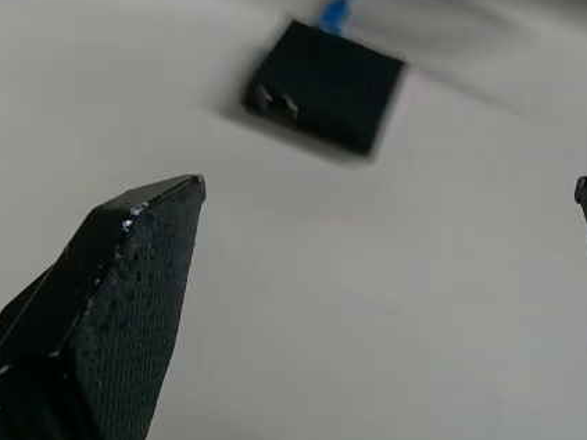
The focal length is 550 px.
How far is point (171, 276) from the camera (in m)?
0.083
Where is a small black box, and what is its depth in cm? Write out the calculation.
Pixel: (321, 85)
Endpoints: (262, 62), (384, 108)
Span in pixels = √((384 - 262)² + (108 - 62)²) = 130 px
Actual span ≈ 5.0 cm
Depth = focal length · actual span / span in pixels = 550 · 5.0 / 130 = 21.2 cm
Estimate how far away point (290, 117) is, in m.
0.210
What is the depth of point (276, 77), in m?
0.209
